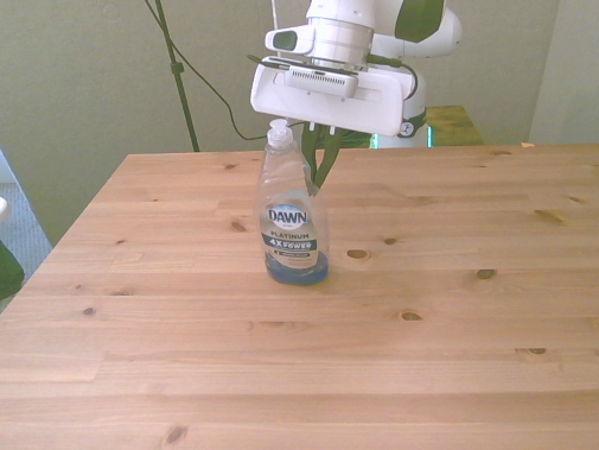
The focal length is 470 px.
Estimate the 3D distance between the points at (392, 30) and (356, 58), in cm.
11.1
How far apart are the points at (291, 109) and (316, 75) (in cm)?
5.3
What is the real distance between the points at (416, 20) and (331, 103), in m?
0.160
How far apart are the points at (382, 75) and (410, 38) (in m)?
0.110
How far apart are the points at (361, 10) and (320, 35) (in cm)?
5.4
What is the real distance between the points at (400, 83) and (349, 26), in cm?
8.9
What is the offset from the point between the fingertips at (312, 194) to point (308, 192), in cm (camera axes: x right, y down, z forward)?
-0.4, -0.2, -1.1
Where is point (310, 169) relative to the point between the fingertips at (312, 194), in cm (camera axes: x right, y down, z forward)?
-0.2, -3.3, -1.7
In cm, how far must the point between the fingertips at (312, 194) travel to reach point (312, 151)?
6.0
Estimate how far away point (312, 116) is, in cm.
58.3
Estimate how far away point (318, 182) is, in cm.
60.5
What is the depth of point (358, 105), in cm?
56.9
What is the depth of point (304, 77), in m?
0.579
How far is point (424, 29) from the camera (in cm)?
61.4
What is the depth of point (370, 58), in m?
0.570
